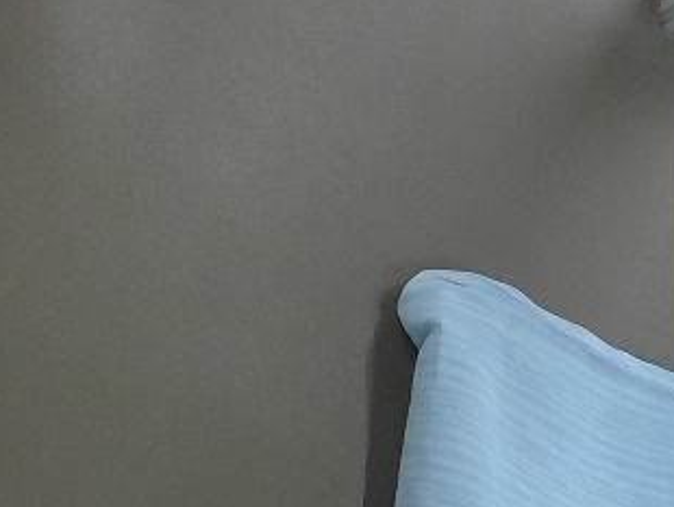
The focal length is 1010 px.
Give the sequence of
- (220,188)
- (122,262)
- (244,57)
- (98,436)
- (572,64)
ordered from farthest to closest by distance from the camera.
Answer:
(572,64)
(244,57)
(220,188)
(122,262)
(98,436)

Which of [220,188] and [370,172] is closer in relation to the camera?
[220,188]

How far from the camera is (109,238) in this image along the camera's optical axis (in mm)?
339

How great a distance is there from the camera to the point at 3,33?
34.0 centimetres

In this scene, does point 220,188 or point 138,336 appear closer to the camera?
point 138,336

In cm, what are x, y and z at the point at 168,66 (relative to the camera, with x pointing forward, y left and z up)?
(37.7, 6.3, 7.0)

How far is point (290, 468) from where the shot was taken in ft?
1.156

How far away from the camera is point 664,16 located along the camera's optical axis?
57.3 cm

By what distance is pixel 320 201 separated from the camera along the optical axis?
1.311 feet

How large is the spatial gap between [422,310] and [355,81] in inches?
4.07

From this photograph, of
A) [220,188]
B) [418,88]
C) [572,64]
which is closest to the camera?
[220,188]

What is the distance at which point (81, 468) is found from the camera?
307 mm

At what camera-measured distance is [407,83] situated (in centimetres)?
45.0

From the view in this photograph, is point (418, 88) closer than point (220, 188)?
No

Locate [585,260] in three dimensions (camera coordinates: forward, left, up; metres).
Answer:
(0.482, -0.112, -0.003)

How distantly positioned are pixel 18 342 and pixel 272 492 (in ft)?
0.336

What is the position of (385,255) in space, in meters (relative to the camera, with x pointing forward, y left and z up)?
(0.411, -0.019, -0.001)

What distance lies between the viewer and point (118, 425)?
319 mm

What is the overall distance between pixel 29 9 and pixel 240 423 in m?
0.162

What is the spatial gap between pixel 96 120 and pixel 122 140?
0.45 inches

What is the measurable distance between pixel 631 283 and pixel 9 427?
310 mm

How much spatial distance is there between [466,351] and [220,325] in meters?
0.101

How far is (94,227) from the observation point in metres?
0.337
